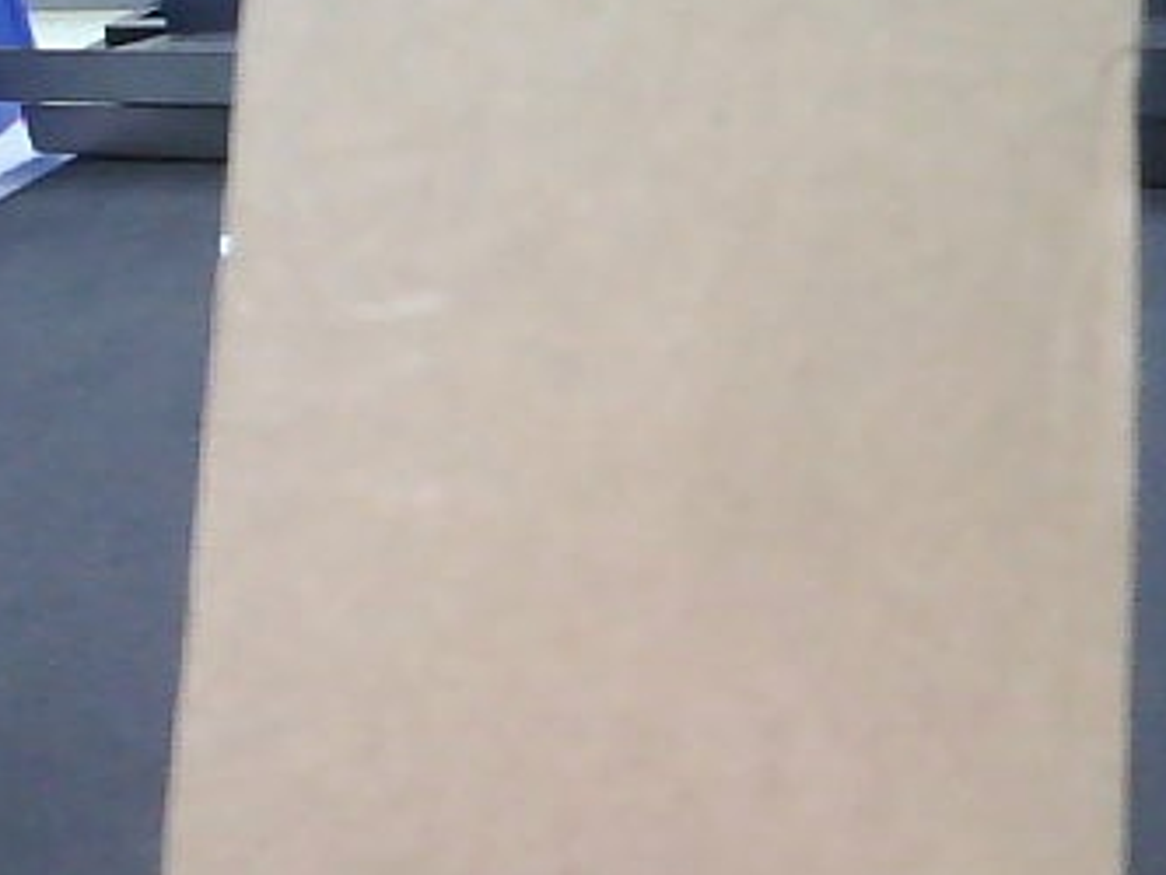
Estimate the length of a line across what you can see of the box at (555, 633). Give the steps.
Actual size ~ 4.7 cm
Opposite edges: (191, 625), (1129, 648)
Apparent size = sqrt((1129 - 191)**2 + (648 - 625)**2) = 938 px
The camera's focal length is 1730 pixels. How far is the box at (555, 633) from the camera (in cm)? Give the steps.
Depth = focal length * actual size / apparent size = 1730 * 4.7 / 938 = 8.7 cm
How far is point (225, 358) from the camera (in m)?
0.089
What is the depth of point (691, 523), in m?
0.087
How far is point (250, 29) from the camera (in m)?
0.090
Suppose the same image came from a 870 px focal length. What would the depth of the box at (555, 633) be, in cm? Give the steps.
Depth = focal length * actual size / apparent size = 870 * 4.7 / 938 = 4.4 cm
